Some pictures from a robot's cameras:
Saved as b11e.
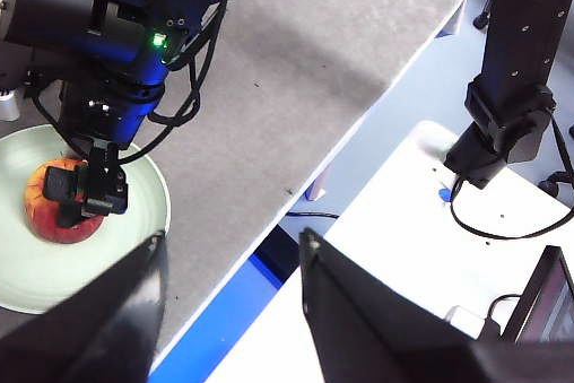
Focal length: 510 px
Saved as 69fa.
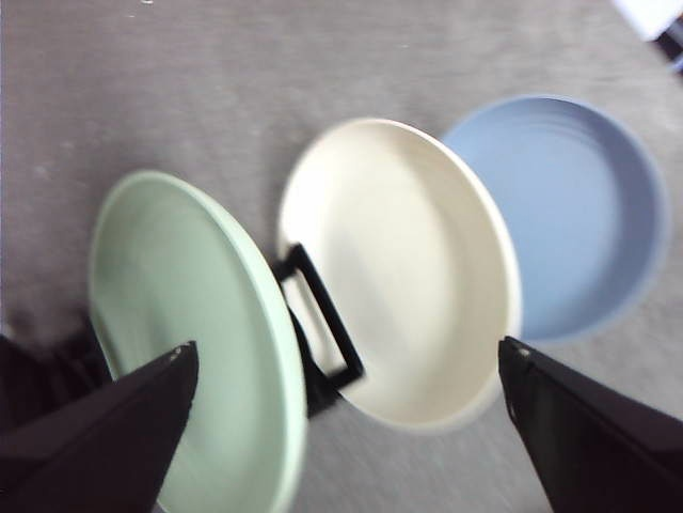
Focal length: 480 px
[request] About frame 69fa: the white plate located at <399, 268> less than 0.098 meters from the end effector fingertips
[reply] No
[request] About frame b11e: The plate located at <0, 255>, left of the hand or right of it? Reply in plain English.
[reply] Left for the plate located at <0, 255>.
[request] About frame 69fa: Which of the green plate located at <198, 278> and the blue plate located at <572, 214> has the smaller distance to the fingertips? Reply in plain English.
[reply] Nearer: the green plate
